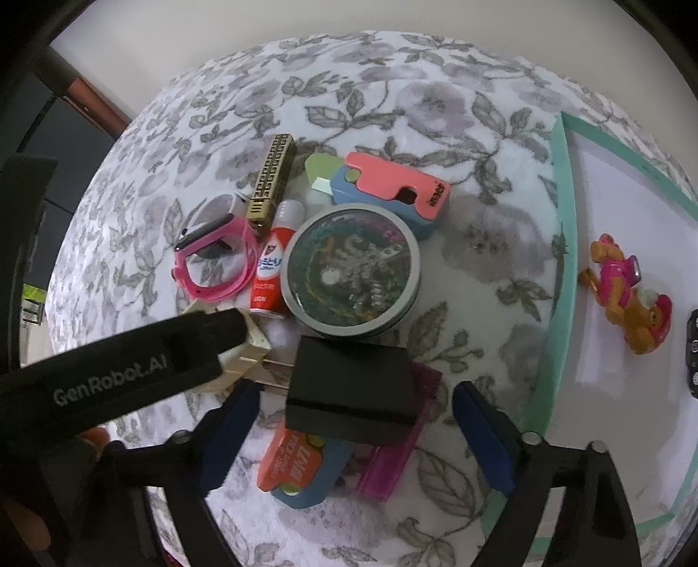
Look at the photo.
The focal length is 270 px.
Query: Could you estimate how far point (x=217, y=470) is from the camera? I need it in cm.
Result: ~6.5 cm
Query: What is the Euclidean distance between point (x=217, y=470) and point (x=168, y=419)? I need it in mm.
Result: ~154 mm
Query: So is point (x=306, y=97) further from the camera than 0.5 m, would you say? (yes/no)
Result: no
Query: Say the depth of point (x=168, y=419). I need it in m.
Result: ~0.166 m
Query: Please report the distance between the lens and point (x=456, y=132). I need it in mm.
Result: ~163 mm
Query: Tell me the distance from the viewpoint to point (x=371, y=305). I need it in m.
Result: ~0.124 m
